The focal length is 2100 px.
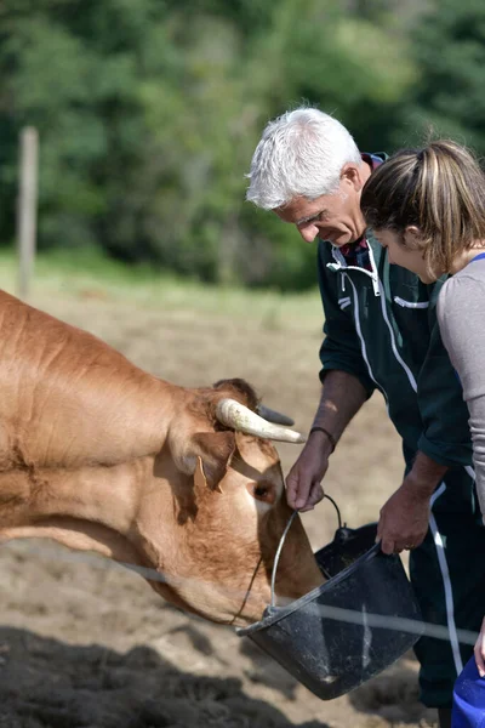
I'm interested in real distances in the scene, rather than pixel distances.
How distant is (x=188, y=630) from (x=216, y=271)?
183ft

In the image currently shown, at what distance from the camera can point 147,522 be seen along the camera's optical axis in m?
6.86

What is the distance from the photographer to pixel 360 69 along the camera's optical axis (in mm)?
74750

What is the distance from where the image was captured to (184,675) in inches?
366

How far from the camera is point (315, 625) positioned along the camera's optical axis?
610 cm

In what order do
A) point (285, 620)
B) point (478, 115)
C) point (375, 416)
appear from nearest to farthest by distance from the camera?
point (285, 620), point (375, 416), point (478, 115)

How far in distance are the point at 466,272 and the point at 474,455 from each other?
0.46 meters

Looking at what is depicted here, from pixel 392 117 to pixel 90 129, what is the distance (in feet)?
31.6

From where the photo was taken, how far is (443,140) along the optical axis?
5.59 m

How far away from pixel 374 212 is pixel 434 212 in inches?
11.2

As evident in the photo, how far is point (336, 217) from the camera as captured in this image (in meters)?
6.30

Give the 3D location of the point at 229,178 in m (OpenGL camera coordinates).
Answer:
(-0.39, 5.67, -64.31)

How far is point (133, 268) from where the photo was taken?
6575 cm

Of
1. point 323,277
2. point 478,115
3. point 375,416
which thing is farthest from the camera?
point 478,115

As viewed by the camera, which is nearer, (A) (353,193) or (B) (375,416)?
(A) (353,193)

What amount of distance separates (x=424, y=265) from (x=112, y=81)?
61.6 m

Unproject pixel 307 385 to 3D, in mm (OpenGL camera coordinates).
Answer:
(604, -197, -19500)

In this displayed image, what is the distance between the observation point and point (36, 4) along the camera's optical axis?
6737cm

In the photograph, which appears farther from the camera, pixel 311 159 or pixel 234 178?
pixel 234 178

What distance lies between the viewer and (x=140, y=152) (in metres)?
66.4

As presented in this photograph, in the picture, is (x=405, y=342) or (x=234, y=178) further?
(x=234, y=178)

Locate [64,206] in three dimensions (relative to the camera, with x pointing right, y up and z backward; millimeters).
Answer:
(-5663, 5006, -66812)

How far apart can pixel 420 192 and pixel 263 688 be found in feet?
14.4
